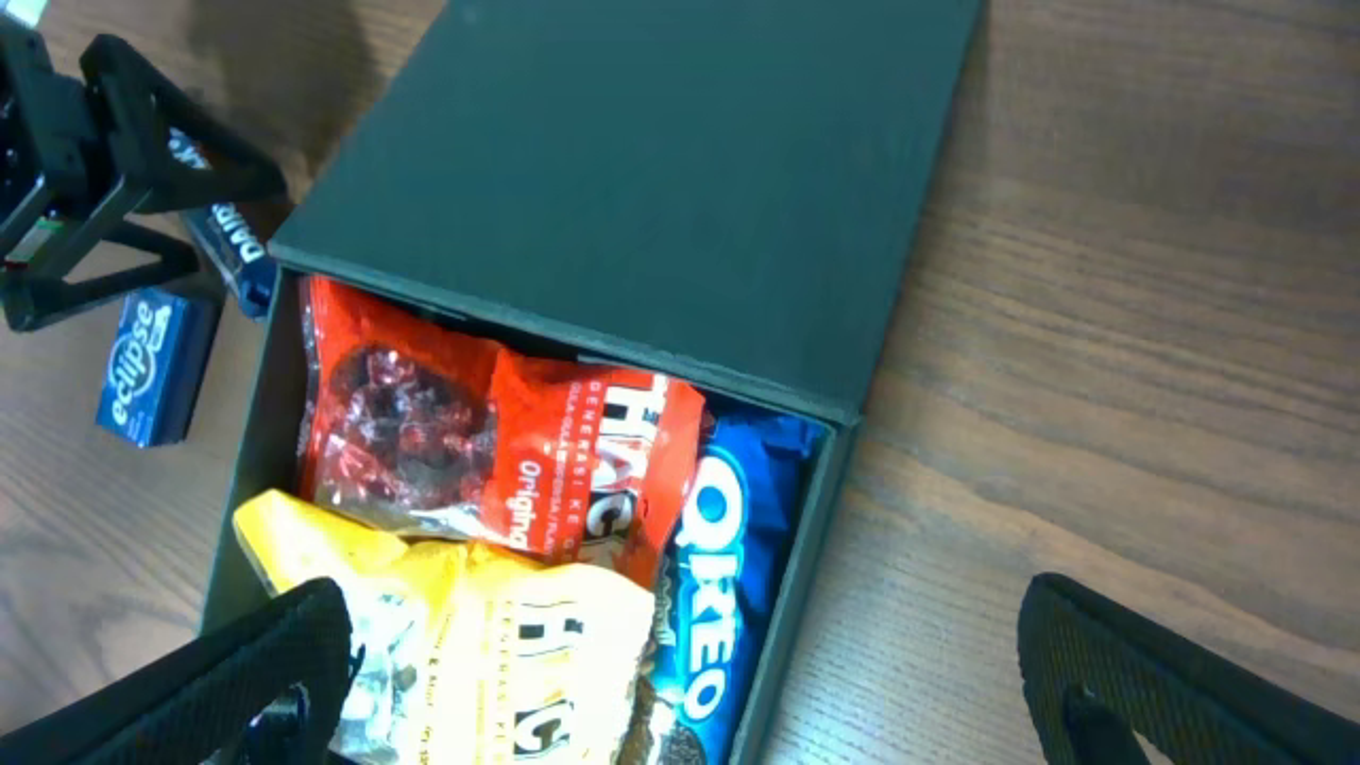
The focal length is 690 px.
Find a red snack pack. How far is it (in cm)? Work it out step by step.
Location: (474, 443)
Edges: (453, 537), (506, 349)
Apparent span = sqrt((506 - 453)^2 + (537 - 349)^2) = 195 px
Physical span ≈ 6.9 cm
Distance = focal length * physical span / apparent span = 690 * 6.9 / 195 = 24.4 cm
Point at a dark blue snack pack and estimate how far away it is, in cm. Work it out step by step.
Location: (166, 326)
Edges: (136, 443), (175, 295)
Apparent span = sqrt((175 - 136)^2 + (443 - 295)^2) = 153 px
Physical span ≈ 7.7 cm
Distance = focal length * physical span / apparent span = 690 * 7.7 / 153 = 34.7 cm
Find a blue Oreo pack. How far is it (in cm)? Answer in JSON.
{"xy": [729, 545], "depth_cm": 22.2}
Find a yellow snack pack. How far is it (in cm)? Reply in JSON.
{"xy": [502, 638], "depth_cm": 21.4}
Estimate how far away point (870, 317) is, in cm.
18.3
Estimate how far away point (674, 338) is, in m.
0.19
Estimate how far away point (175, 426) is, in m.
0.35
